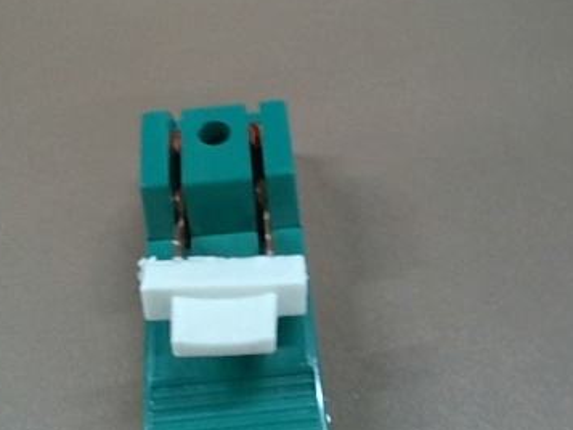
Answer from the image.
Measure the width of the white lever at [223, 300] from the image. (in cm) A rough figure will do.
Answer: 2 centimeters or so.
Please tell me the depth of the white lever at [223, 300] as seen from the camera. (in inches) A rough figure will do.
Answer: Depth: 5 inches.
